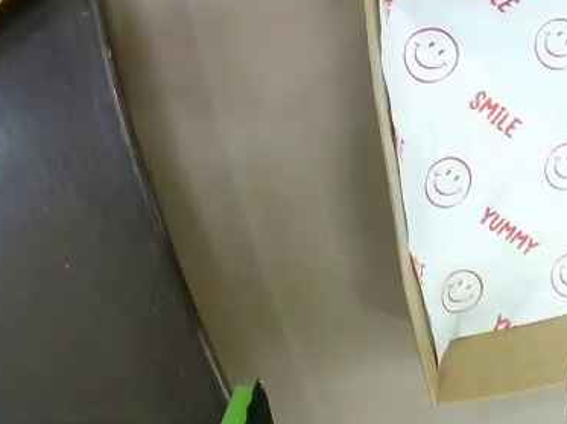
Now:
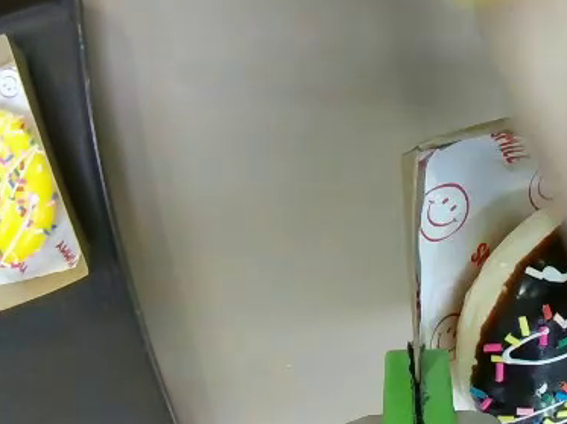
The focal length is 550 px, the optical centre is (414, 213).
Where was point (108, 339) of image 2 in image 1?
[68, 155]
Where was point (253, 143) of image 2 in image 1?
out of view
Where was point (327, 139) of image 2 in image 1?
out of view
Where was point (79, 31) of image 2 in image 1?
out of view
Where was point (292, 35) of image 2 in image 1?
out of view
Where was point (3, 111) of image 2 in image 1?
out of view
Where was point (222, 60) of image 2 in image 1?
out of view
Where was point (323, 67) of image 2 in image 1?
out of view
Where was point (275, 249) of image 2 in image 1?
out of view
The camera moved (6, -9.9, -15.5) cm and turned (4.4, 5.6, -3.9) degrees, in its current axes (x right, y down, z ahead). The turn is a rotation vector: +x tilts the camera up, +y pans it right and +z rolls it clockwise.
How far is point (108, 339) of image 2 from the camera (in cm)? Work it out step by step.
In image 1: (68, 155)
Lens distortion: too large to triangulate
Depth by eye: about 31.4 cm
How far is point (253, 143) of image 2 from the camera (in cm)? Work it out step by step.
In image 1: out of view, so can't triangulate
Depth by eye: about 30.1 cm
